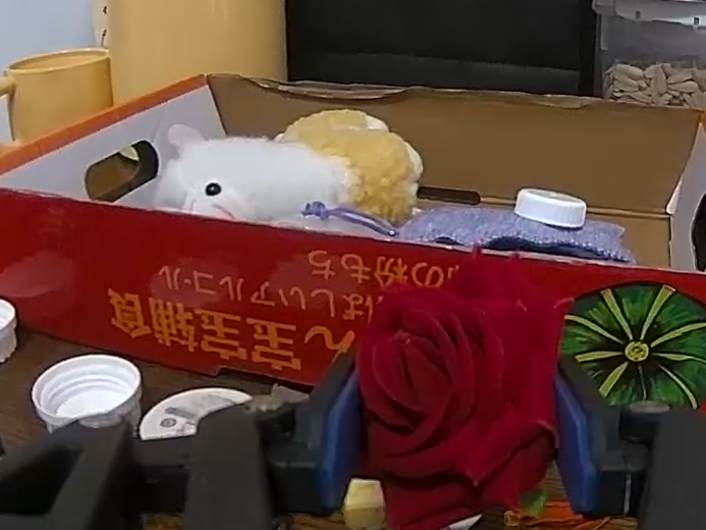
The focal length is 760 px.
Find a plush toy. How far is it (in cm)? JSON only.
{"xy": [333, 159], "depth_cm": 32.5}
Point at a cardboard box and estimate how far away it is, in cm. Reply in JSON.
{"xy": [67, 237], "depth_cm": 27.2}
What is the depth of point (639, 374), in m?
0.23
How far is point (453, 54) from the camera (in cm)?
59.9
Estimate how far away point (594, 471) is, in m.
0.09
